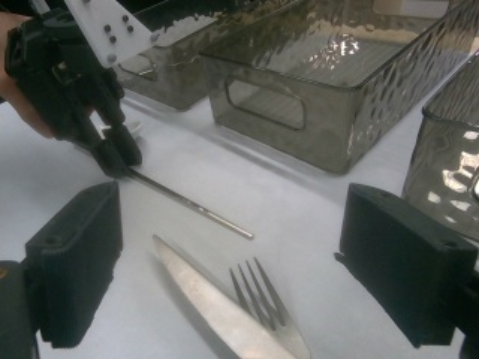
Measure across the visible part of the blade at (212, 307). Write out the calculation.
True span ≈ 1.7 cm
Edges: (203, 317), (225, 295)
Span in pixels = √((225 - 203)² + (317 - 295)²) = 31 px
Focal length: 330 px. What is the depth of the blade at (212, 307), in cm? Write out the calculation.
Distance from the camera = focal length · true span / span in pixels = 330 · 1.7 / 31 = 18.1 cm
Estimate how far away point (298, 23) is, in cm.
37.5
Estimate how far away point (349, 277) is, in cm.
19.4
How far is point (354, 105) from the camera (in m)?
0.212
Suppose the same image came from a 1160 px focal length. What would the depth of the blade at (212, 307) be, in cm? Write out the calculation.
Distance from the camera = focal length · true span / span in pixels = 1160 · 1.7 / 31 = 63.6 cm
